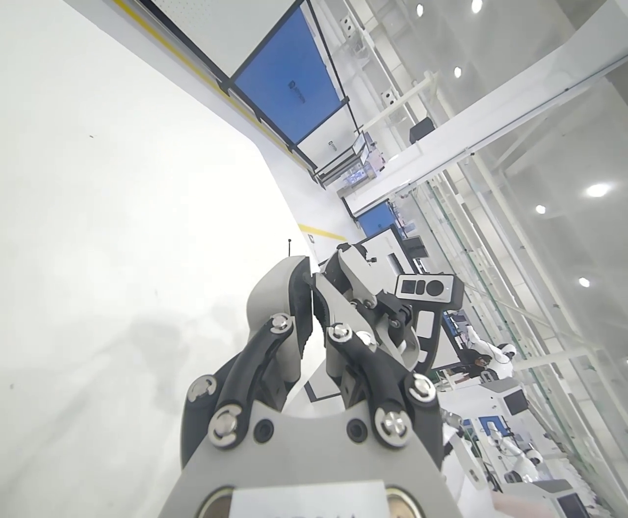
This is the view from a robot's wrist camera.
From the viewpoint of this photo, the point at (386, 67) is 364 centimeters away.
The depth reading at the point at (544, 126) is 259 centimeters.
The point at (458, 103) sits 335 centimeters from the camera.
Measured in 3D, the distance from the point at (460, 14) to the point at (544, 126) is 180 centimeters.
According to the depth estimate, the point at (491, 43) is 261 centimeters from the camera.
